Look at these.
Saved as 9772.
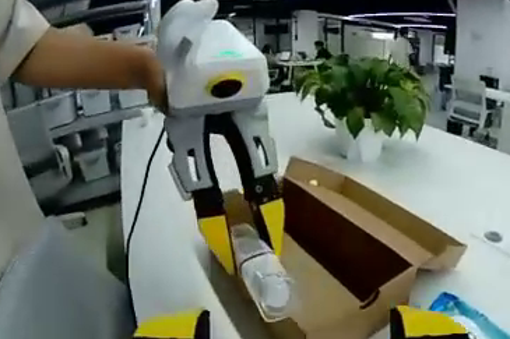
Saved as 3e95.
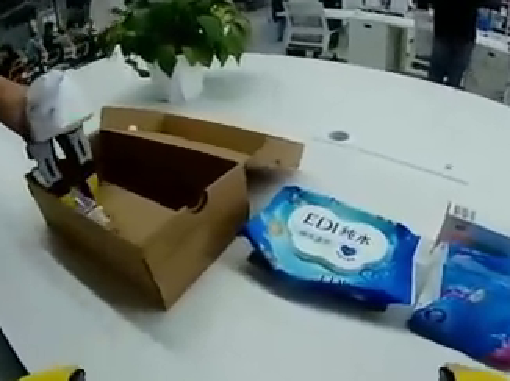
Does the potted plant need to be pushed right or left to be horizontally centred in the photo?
right
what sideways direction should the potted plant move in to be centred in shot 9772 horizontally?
left
